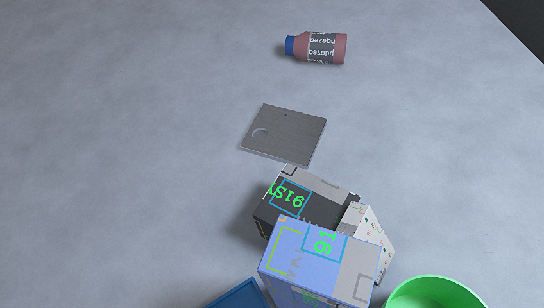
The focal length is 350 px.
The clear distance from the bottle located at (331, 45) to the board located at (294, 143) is 93 millimetres.
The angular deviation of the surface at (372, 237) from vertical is 27°.
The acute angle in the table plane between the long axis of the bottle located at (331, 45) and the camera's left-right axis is 14°.
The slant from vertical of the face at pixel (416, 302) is 90°.
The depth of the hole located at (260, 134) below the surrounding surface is 5 millimetres.
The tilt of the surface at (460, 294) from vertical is 1°.
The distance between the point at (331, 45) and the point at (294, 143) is 162 millimetres.
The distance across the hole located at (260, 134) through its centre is 22 millimetres.
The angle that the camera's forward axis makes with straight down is 34°.
